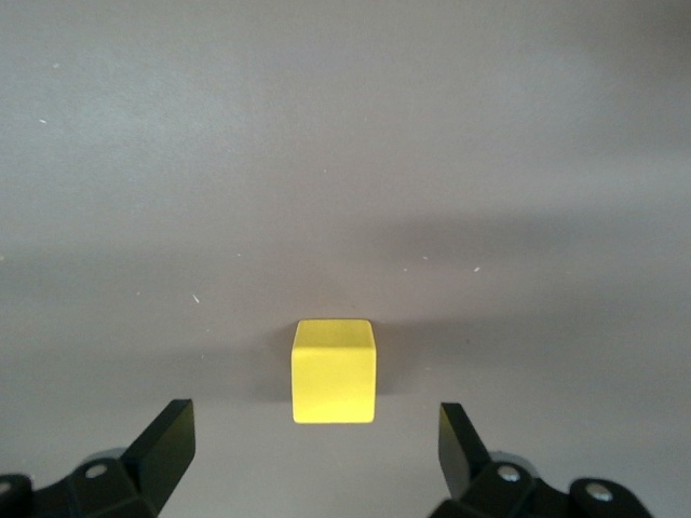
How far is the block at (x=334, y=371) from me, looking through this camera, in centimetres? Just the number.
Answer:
24.9
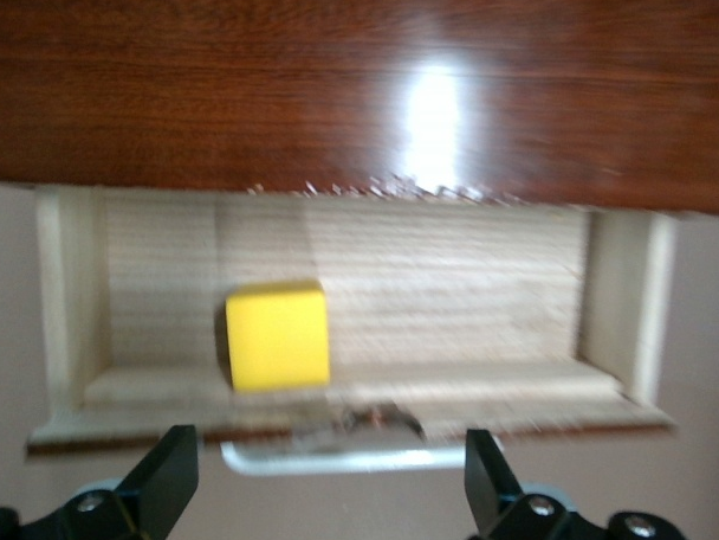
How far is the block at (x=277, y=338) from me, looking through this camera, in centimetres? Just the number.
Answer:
23.6
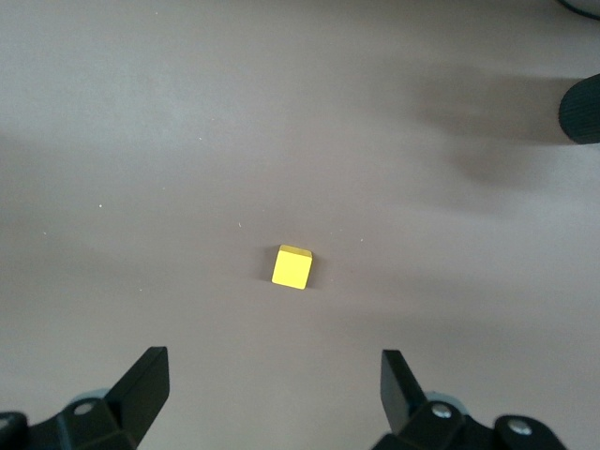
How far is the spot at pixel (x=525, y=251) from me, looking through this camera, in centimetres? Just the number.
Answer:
56.7
